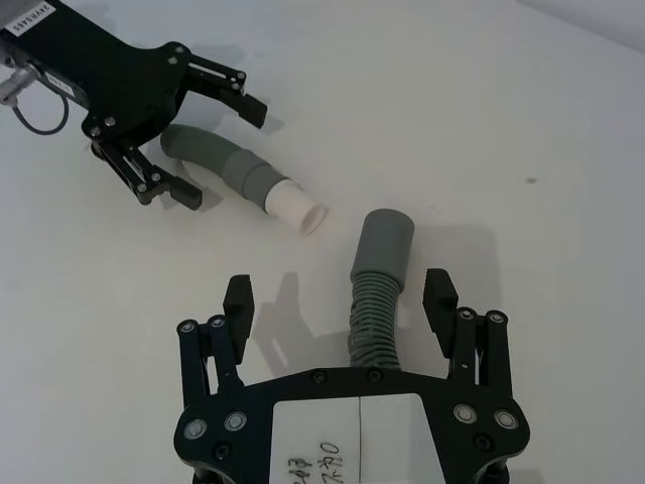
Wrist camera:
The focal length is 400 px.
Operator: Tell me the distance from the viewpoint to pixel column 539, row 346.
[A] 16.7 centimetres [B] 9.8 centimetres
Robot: A
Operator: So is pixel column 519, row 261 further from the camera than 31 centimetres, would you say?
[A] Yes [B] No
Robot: B
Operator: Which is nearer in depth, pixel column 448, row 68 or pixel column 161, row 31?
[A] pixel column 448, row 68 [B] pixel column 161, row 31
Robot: A
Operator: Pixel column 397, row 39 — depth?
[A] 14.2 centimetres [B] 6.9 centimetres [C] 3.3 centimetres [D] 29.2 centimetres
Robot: D
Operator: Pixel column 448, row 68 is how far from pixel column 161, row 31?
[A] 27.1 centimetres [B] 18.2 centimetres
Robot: A
